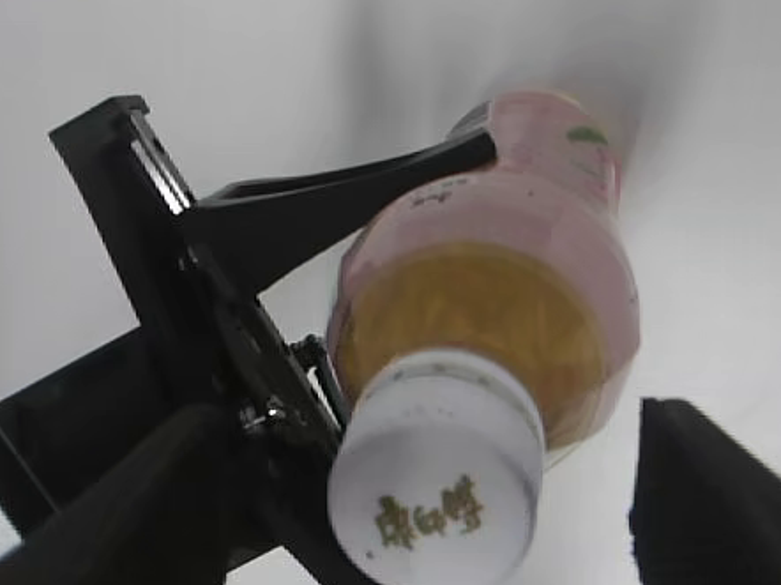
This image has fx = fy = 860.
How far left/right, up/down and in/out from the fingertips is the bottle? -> 9 mm right, 7 mm up, 28 mm forward
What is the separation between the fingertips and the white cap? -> about 3 mm
